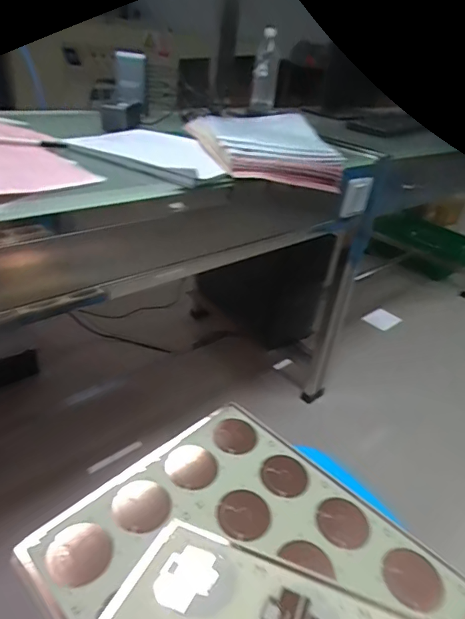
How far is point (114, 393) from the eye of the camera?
1127 millimetres

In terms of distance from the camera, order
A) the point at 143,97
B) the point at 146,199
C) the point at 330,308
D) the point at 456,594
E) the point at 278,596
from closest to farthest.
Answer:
the point at 278,596, the point at 456,594, the point at 146,199, the point at 143,97, the point at 330,308

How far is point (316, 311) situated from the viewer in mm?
1304

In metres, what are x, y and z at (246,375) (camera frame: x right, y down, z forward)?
(0.043, 0.196, 1.295)

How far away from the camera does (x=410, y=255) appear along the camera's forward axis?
2129 millimetres

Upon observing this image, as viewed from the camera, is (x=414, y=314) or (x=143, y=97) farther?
(x=414, y=314)

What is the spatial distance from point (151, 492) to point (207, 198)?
1.418 ft

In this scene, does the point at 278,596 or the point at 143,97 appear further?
the point at 143,97

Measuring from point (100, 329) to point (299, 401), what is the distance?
0.66 m

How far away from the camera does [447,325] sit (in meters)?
1.90

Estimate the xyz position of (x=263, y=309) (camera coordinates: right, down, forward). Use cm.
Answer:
(8.9, -0.1, 125.2)

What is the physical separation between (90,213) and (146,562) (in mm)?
412

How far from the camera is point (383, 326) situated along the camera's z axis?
202.5cm

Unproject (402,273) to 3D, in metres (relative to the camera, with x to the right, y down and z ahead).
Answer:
(0.766, -0.164, 1.958)

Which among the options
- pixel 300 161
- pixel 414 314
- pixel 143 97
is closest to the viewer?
pixel 300 161

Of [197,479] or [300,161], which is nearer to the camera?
[197,479]

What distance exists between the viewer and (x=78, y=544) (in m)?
0.45

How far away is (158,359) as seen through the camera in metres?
1.17

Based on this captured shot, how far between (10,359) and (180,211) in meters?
0.77

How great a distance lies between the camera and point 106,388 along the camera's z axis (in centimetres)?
111.7

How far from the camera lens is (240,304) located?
1.23 metres

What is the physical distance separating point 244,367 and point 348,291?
1.232ft

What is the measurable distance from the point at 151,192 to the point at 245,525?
448 millimetres
